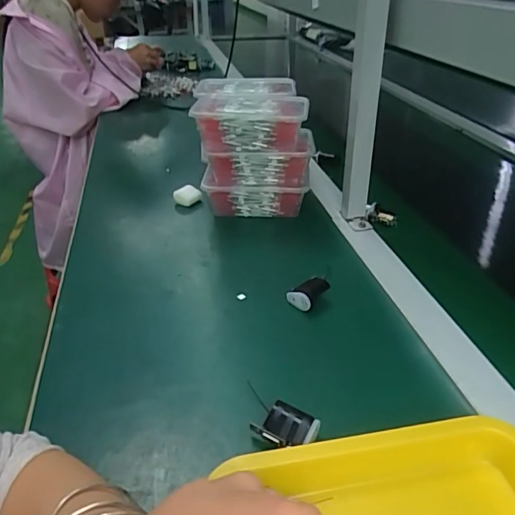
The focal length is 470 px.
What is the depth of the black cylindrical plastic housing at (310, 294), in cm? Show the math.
Endpoints: (319, 277), (294, 307)
Physical span ≈ 4.8 cm
Span in the image = √((319 − 294)² + (307 − 277)²) = 39 px
Depth = focal length × physical span ÷ span in the image = 470 × 4.8 ÷ 39 = 57.8 cm
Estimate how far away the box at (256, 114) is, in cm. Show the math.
Endpoints: (188, 115), (308, 115)
Physical span ≈ 18.7 cm
Span in the image = 308 − 188 = 120 px
Depth = focal length × physical span ÷ span in the image = 470 × 18.7 ÷ 120 = 73.2 cm
